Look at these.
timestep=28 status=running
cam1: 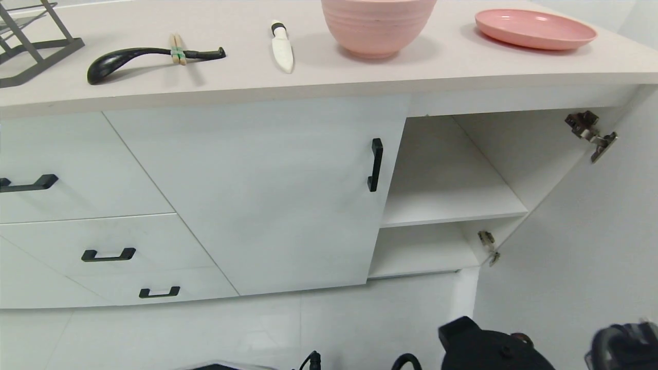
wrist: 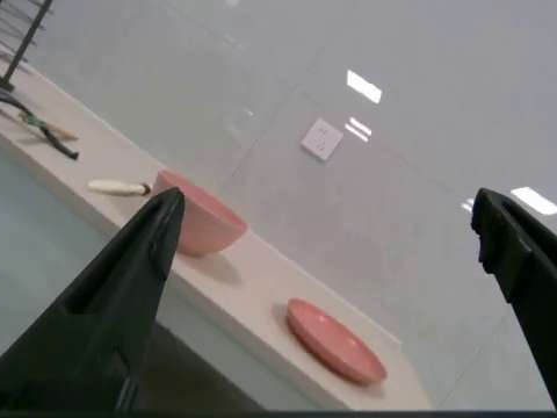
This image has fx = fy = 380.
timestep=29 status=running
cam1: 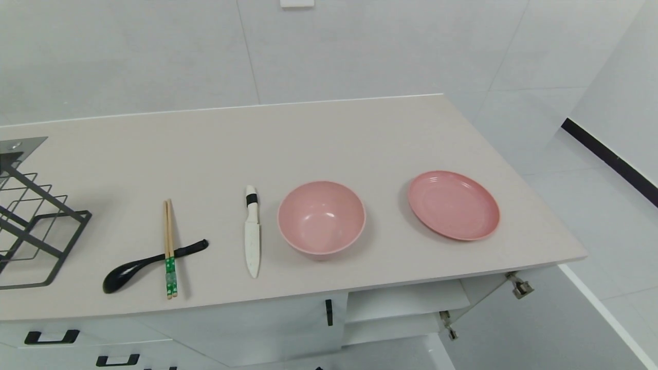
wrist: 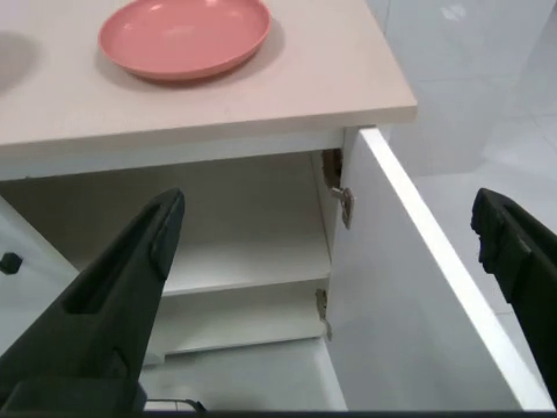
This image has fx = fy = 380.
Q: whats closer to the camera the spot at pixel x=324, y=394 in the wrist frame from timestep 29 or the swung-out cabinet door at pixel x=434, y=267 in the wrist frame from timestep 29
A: swung-out cabinet door at pixel x=434, y=267 in the wrist frame from timestep 29
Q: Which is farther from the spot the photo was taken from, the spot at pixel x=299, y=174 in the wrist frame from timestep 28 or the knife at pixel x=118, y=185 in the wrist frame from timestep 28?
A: spot at pixel x=299, y=174 in the wrist frame from timestep 28
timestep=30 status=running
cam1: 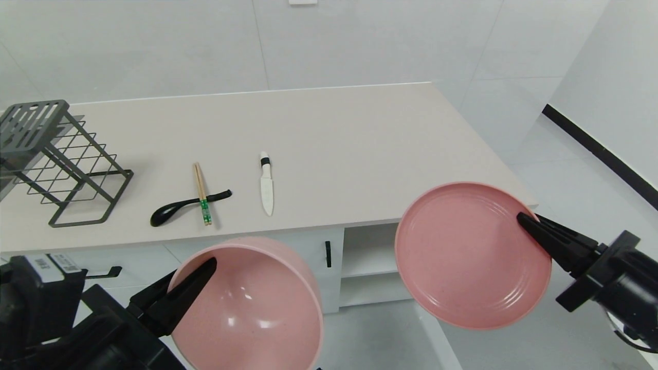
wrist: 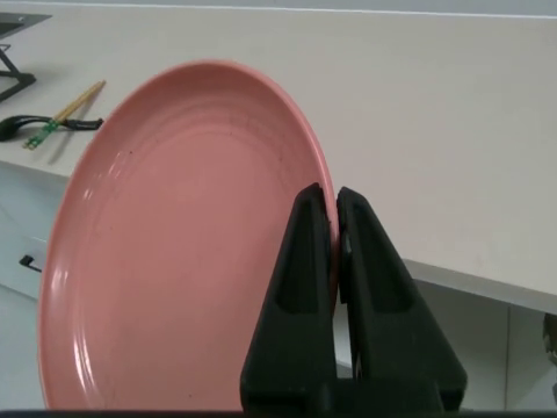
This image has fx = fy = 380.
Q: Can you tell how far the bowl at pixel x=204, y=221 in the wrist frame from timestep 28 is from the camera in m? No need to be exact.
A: 0.47
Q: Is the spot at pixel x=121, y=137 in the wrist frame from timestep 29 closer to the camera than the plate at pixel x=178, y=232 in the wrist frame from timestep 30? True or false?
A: false
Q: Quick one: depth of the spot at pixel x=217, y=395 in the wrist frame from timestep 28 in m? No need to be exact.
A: 0.42
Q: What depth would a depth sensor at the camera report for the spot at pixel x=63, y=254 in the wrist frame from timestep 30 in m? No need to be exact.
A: 0.19
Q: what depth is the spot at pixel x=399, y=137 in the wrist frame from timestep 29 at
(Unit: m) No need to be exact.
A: 1.14
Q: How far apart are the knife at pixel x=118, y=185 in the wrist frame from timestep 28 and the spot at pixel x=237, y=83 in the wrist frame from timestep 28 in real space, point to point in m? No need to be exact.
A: 0.63
